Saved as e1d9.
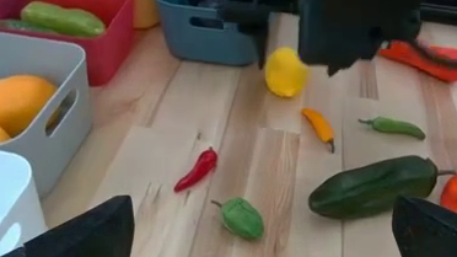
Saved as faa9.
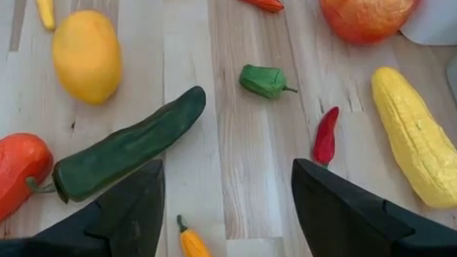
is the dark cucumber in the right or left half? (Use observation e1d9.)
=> right
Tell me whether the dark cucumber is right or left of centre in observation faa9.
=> left
